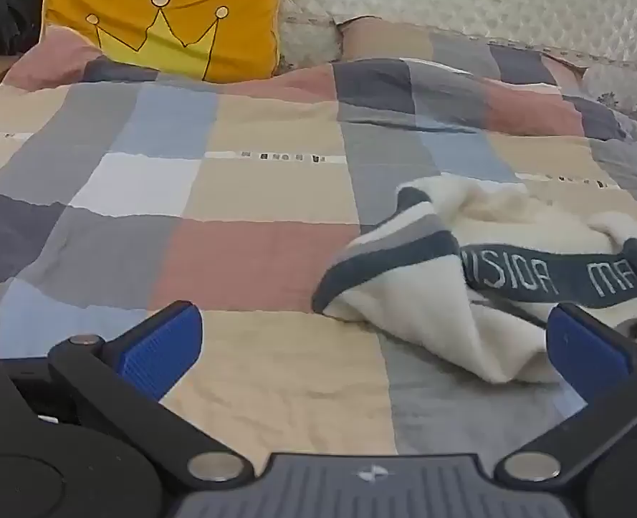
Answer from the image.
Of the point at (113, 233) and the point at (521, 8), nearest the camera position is the point at (113, 233).
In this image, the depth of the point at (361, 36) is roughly 52 inches.
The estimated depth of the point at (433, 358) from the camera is 21 inches.
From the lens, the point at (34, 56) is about 42 inches away.
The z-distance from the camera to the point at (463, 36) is 54 inches.
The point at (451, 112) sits 45 inches from the camera.
